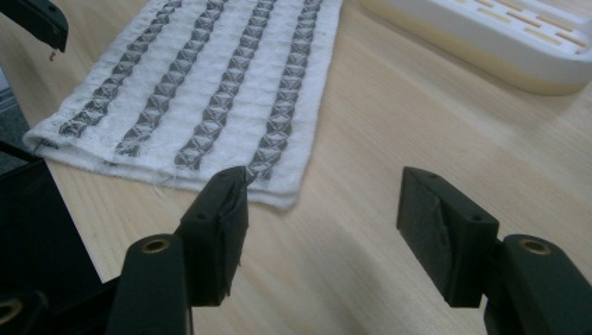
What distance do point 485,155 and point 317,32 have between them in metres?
0.13

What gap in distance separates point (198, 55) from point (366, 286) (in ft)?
0.54

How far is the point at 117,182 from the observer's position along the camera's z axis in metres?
0.15

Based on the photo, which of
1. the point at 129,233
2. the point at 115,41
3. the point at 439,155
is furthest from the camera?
the point at 115,41

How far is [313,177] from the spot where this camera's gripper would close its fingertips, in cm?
3.7

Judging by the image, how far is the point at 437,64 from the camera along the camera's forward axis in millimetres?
188

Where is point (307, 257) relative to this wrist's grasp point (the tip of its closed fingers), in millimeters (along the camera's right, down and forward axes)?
(-4, 32, 17)

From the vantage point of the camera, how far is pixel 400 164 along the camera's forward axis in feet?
0.50

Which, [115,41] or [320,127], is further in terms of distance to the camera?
[115,41]

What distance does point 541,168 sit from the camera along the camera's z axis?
151 mm

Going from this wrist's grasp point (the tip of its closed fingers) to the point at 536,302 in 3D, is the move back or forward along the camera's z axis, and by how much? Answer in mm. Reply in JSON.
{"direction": "back", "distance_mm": 62}

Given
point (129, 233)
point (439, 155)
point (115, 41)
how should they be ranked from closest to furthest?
point (129, 233)
point (439, 155)
point (115, 41)

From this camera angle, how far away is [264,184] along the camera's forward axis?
0.475 ft

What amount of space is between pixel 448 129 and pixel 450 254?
0.365 ft

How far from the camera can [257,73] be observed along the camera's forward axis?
0.18 meters

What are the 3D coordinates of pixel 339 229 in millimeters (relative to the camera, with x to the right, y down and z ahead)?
(20, 28, 136)

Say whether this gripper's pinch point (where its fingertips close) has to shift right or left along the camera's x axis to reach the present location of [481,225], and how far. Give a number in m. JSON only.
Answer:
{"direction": "right", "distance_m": 0.032}

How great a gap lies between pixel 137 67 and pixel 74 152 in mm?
65

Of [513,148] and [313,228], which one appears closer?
[313,228]

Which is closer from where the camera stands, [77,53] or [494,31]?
[494,31]

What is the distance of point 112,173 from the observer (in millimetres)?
150

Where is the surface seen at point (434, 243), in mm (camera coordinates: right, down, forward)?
(36, 20, 79)

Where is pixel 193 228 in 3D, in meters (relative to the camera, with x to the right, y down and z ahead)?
(-0.022, 0.013, 0.066)

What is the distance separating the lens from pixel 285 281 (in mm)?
125

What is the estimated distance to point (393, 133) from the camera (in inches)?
6.39

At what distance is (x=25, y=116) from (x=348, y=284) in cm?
19.6

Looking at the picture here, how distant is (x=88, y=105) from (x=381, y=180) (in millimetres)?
165
